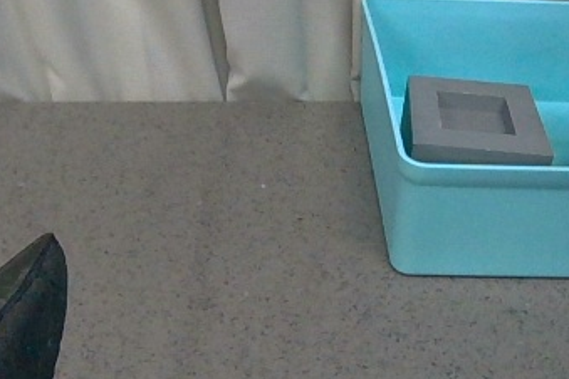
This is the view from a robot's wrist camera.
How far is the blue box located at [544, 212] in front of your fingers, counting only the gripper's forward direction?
0.247 m
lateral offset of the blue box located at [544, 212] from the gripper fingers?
0.155 m right
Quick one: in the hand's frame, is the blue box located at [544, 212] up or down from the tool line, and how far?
0.181 m down
